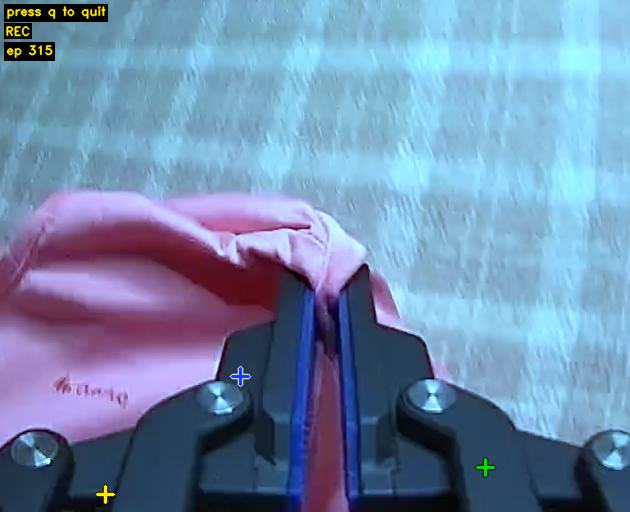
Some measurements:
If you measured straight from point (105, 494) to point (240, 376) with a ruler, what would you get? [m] 0.029 meters
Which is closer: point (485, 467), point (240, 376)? point (485, 467)
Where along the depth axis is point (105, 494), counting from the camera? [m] 0.070 meters
